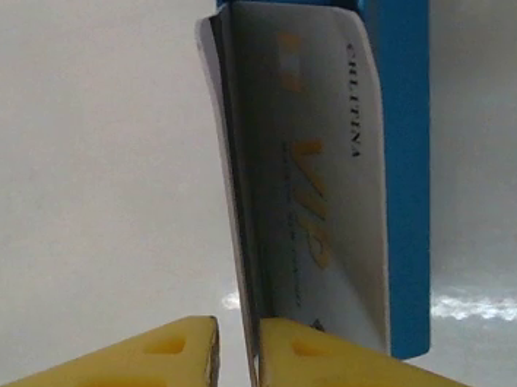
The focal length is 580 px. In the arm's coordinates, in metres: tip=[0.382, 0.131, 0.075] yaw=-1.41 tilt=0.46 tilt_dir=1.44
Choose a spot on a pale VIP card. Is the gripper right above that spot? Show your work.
Pale VIP card: at (329, 181)
Going straight down, the gripper lands at: (289, 273)
Error right in the picture ≈ 0.008 m
Error up in the picture ≈ 0.023 m
Picture right, in the arm's axes = (cos(yaw), sin(yaw)) = (cos(-1.41), sin(-1.41)) = (0.160, -0.987)
Picture up, in the arm's axes = (-sin(yaw), cos(yaw)) = (0.987, 0.160)
Move = error right · picture right + error up · picture up = 0.008 · (0.160, -0.987) + 0.023 · (0.987, 0.160) = (0.024, -0.004) m
Goal = tip + move = (0.382, 0.131) + (0.024, -0.004) = (0.406, 0.127) m
Length of the move = √(0.024² + (-0.004)²) = 0.024 m
Lined up (within 0.02 m)? 0.024 ≥ 0.02, so no
